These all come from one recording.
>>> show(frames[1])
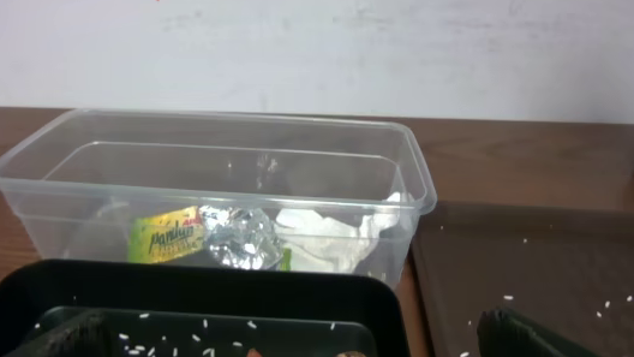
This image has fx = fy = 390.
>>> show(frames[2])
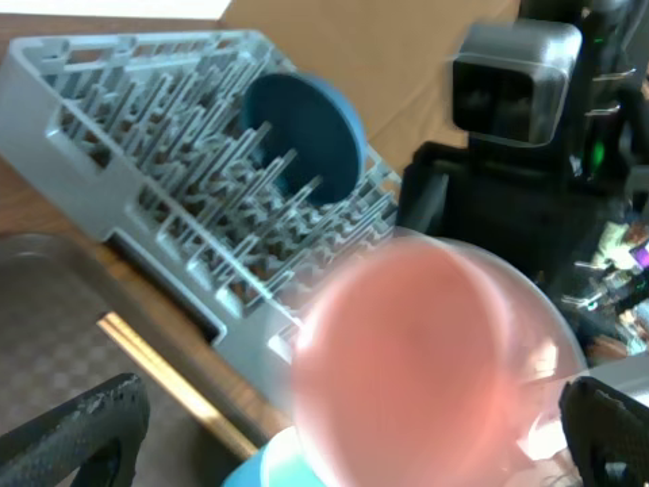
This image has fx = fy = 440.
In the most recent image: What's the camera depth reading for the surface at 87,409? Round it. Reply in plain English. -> About 8 cm from the camera.
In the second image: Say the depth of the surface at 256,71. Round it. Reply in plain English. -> About 79 cm.
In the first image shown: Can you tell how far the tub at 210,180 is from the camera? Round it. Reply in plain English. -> Roughly 39 cm.
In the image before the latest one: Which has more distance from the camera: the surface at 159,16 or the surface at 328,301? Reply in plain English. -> It's the surface at 159,16.
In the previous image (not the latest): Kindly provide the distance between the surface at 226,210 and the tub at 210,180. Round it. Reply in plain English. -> Just about 15 cm.
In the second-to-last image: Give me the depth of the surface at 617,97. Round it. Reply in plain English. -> Depth: 62 cm.
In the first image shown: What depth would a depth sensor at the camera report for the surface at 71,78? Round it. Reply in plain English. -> Somewhere near 58 cm.
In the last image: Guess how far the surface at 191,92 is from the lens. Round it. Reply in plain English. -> Maybe 64 cm.
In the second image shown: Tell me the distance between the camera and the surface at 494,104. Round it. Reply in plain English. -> I'd estimate 18 cm.
